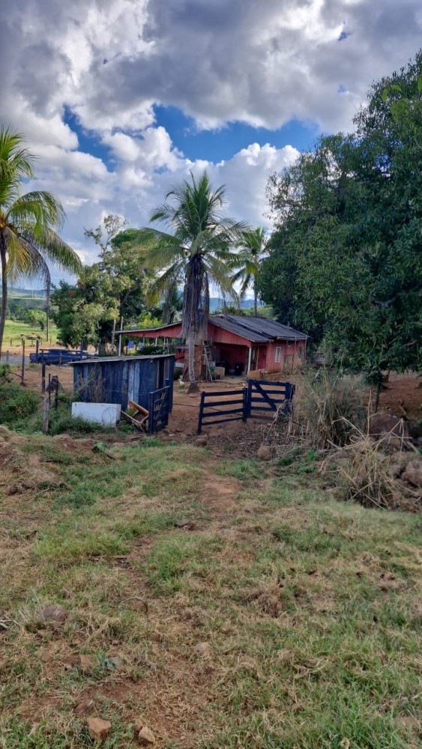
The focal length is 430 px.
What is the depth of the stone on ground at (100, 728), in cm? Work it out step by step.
Edge pixels: (87, 727), (111, 727)
Actual size ≈ 14.0 cm
Size in pixels = 111 - 87 = 24 px
Distance from the camera = focal length · actual size / size in pixels = 430 · 14.0 / 24 = 250.8 cm
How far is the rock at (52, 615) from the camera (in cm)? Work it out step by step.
Edge pixels: (41, 614), (67, 614)
Actual size ≈ 21.0 cm
Size in pixels = 67 - 41 = 26 px
Distance from the camera = focal length · actual size / size in pixels = 430 · 21.0 / 26 = 347.3 cm
